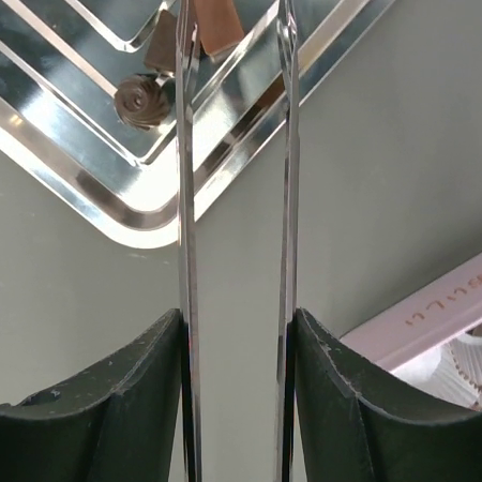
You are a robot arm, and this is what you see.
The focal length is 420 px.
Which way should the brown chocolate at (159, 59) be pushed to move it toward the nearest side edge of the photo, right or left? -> left
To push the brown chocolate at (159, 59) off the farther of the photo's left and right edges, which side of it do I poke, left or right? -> left
